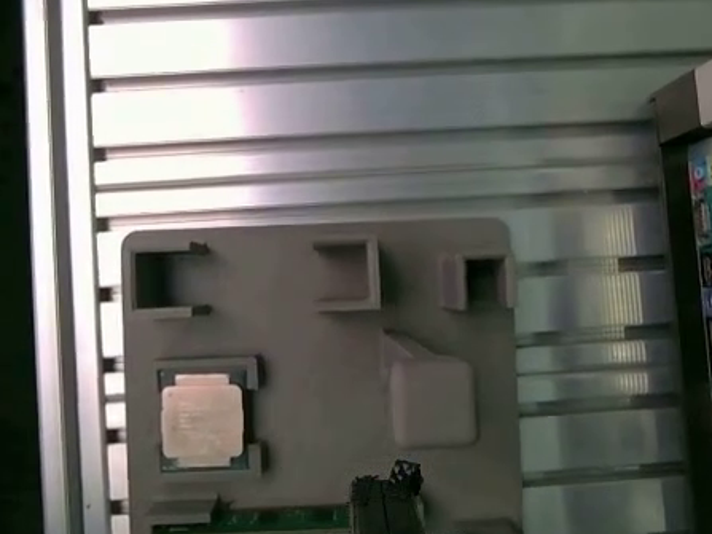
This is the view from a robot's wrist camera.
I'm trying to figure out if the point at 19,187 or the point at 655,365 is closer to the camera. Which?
The point at 655,365.
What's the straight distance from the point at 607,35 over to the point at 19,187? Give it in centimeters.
112.3 cm.
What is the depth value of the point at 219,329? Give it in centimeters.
35.1 cm.
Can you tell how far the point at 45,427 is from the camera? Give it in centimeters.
35.0 cm.
